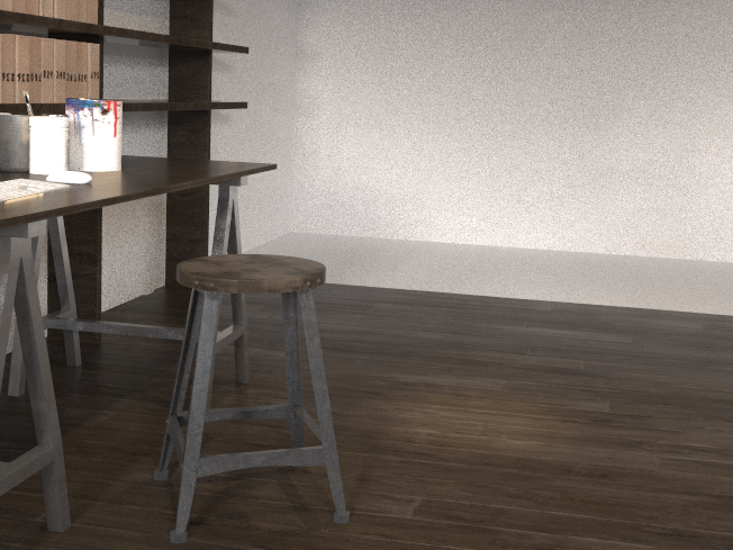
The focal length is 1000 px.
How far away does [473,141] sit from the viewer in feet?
19.4

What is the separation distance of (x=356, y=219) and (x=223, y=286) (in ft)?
13.7

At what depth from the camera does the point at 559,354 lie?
3522 millimetres

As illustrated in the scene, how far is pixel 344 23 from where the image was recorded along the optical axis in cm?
597

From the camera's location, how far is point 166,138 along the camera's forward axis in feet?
14.3

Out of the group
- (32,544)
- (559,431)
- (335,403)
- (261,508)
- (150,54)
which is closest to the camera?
(32,544)

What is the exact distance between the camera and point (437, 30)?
5.85 metres

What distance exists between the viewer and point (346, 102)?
605 cm

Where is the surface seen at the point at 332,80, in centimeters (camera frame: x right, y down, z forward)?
(-21, -119, 605)

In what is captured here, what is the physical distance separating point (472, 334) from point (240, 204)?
1992 mm

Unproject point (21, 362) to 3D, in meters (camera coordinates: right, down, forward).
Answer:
(-0.97, 0.24, 2.89)

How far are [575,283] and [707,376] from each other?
160 centimetres

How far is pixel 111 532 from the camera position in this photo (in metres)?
2.06

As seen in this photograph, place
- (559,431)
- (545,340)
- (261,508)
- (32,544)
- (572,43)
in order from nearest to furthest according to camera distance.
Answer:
(32,544) < (261,508) < (559,431) < (545,340) < (572,43)

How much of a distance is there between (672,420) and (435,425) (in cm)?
70

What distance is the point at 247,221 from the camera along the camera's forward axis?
5.48 meters

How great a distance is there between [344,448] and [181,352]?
0.54 m

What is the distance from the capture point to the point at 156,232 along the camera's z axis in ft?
14.3

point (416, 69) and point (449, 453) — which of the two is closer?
point (449, 453)

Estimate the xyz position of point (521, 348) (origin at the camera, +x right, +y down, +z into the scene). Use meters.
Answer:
(0.56, 0.26, 3.60)

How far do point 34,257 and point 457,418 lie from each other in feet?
4.23

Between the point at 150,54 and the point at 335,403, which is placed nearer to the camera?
the point at 335,403

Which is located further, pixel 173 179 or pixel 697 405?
pixel 697 405
